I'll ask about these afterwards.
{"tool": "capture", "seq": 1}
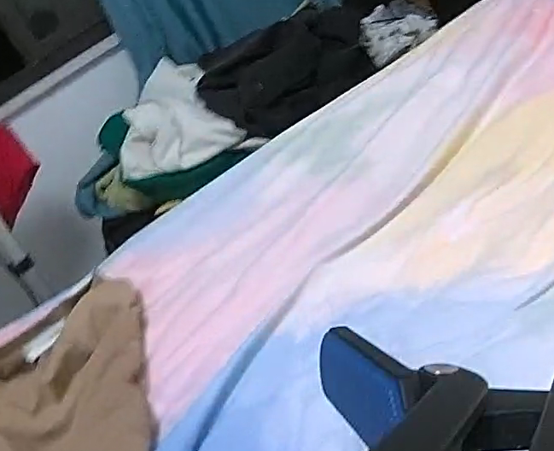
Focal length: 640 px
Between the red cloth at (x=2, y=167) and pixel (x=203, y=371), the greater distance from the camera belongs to the red cloth at (x=2, y=167).
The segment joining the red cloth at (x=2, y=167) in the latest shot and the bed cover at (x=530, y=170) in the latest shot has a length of 50.9 inches.
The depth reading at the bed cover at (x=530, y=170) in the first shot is 19.9 inches.
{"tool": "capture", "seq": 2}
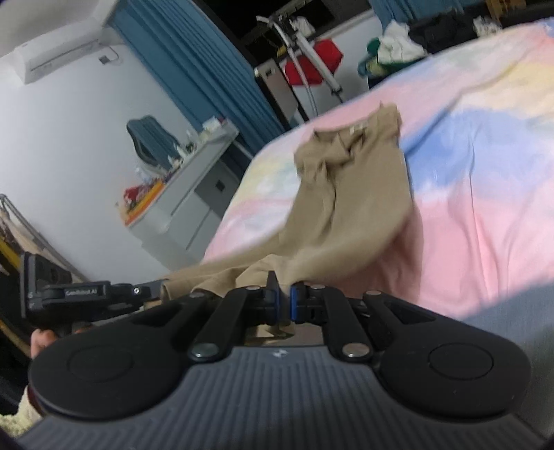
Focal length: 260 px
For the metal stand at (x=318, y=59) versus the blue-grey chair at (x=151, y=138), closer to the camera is the metal stand.
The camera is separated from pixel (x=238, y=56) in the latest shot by 72.2 inches.
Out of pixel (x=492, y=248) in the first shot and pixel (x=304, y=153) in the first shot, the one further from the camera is pixel (x=304, y=153) in the first shot.
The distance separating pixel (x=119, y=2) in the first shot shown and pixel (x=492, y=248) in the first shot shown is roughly 58.4 inches.
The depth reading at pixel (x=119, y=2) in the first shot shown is 65.2 inches.
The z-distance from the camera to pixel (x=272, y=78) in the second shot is 50.9 inches.
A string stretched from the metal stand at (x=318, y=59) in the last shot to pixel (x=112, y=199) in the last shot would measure 60.5 inches.
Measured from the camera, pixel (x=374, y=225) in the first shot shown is 21.9 inches away.
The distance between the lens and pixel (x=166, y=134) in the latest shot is 80.6 inches.
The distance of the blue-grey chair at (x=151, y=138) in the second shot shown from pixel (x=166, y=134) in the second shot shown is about 7.0 inches.
